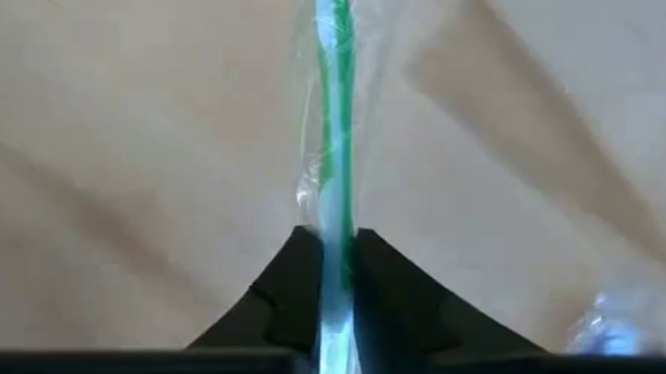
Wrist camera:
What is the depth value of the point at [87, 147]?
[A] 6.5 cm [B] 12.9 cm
B
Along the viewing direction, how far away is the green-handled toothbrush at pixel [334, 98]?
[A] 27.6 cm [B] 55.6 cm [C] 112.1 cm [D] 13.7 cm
D
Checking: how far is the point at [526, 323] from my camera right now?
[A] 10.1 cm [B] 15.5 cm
B
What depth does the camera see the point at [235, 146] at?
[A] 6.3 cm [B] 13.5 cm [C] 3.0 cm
B
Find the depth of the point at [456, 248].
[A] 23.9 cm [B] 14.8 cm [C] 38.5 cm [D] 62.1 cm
B
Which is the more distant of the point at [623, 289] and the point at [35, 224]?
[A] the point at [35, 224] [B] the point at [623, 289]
B
